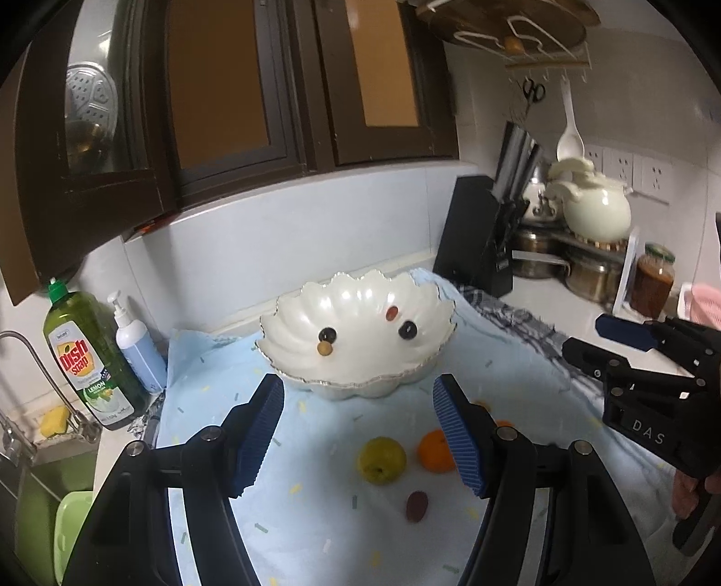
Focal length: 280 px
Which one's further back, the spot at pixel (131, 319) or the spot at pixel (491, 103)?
the spot at pixel (491, 103)

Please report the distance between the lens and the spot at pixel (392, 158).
~56.7 centimeters

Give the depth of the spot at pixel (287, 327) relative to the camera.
~43.4 centimeters

